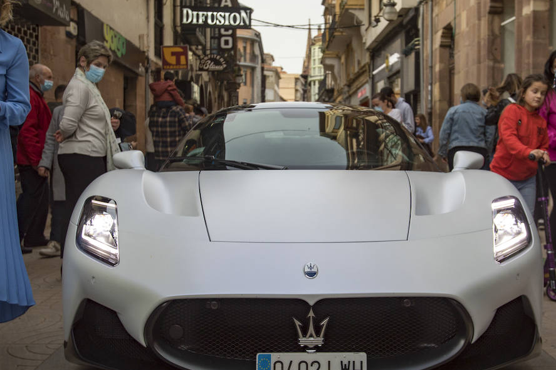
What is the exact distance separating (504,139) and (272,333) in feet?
10.3

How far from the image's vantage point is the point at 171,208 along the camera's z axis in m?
2.96

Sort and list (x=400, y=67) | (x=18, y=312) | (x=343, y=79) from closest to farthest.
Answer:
1. (x=18, y=312)
2. (x=400, y=67)
3. (x=343, y=79)

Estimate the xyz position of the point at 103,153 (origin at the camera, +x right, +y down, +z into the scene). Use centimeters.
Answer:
(-142, -26, 589)

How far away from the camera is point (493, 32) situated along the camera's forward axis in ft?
44.4

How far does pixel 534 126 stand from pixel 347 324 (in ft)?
10.8

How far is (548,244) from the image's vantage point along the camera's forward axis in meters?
4.67

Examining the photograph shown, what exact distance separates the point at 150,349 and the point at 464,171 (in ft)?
5.61

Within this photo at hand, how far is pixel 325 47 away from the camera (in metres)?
43.8

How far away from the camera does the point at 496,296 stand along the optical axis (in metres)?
2.60

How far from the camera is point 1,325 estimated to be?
4.26 m

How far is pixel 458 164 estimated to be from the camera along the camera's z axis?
3599 millimetres

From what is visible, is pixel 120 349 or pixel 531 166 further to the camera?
pixel 531 166

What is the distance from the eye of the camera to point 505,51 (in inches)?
529

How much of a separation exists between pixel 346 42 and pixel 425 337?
124 ft

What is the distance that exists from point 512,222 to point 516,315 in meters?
0.41

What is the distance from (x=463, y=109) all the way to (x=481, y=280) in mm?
5669

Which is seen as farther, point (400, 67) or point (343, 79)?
point (343, 79)

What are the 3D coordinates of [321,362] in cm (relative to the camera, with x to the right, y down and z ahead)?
(15, 61, 245)

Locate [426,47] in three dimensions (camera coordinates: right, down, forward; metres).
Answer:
(3.99, -3.71, 18.83)

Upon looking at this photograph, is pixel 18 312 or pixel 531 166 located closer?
pixel 18 312

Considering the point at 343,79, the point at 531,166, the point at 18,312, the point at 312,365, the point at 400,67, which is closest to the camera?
the point at 312,365

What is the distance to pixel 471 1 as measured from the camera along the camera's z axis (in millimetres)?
14515
